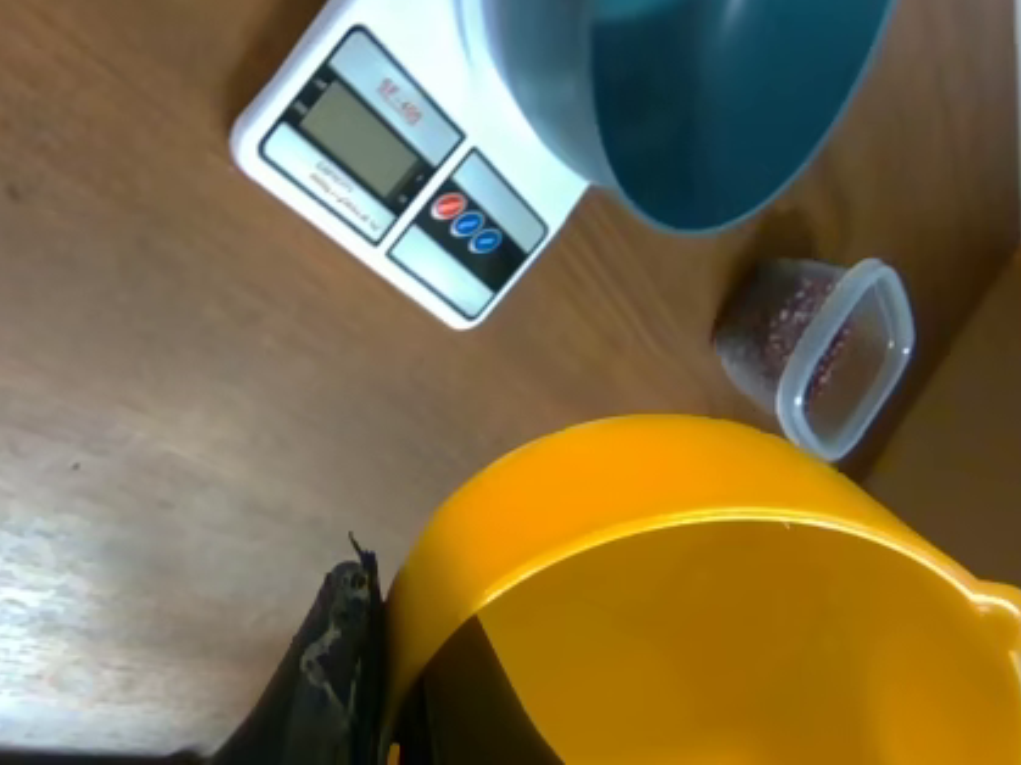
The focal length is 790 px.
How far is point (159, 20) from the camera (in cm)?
24.5
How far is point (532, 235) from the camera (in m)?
0.358
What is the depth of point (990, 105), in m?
0.682
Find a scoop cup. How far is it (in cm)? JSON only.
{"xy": [724, 595], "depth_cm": 9.3}
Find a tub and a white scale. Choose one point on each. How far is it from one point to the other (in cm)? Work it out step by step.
Tub: pixel (851, 364), depth: about 59.1 cm
White scale: pixel (361, 132), depth: about 28.4 cm
Difference across the image: about 36.2 cm
Depth difference = 59.1 - 28.4 = 30.7 cm
Total distance = sqrt(difference across the image^2 + depth difference^2) = sqrt(36.2^2 + 30.7^2) = 47.5 cm
